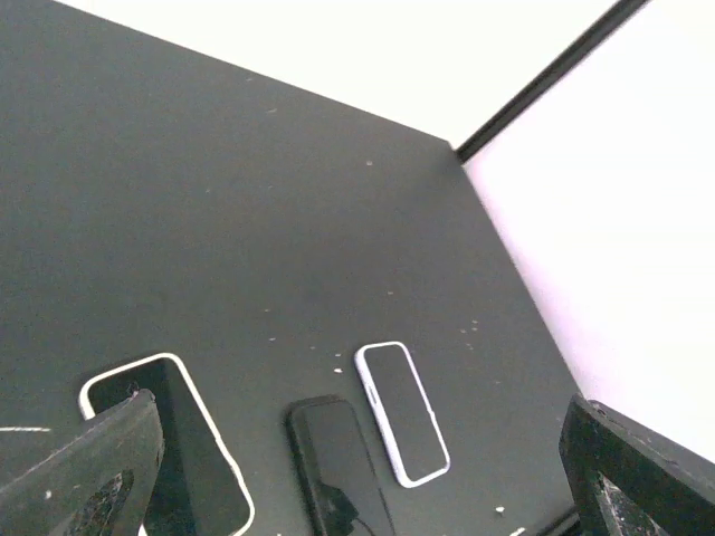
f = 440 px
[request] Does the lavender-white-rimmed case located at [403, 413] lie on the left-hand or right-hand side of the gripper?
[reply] right
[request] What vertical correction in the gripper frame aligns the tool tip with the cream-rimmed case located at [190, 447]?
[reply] down: 7.8 in
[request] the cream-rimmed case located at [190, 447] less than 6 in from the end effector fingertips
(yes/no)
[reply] no
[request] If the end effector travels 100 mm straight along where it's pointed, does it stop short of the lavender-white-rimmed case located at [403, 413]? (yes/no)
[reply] yes
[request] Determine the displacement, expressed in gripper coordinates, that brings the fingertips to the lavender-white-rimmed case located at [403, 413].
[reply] right: 1.7 in / down: 10.7 in / forward: 11.5 in
